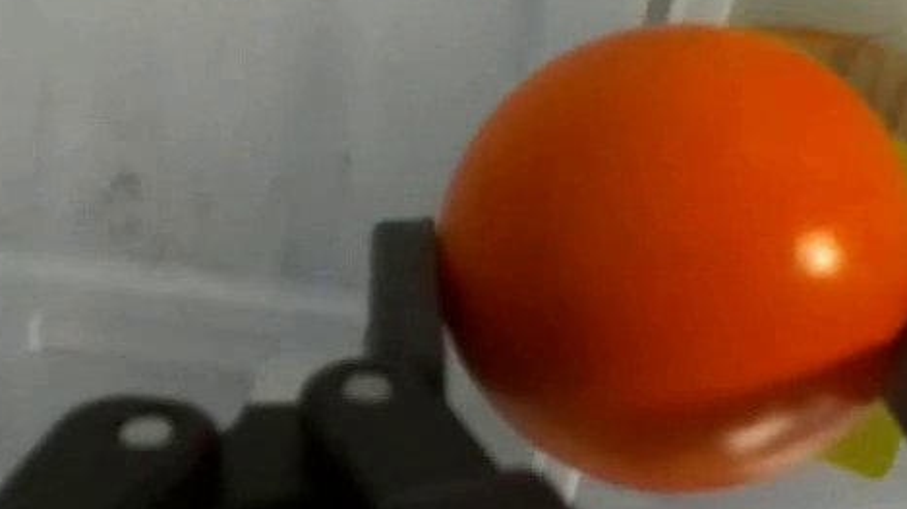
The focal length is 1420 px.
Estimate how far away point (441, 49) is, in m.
0.320
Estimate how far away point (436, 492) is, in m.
0.102
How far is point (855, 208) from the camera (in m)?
0.143
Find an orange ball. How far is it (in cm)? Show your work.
Position in the image: (685, 252)
Edges: (666, 28), (701, 491)
Size in pixels = √((701 − 666)² + (491 − 28)²) = 464 px
Actual size ≈ 4.9 cm
Distance from the camera = focal length × actual size / size in pixels = 1420 × 4.9 / 464 = 15.0 cm
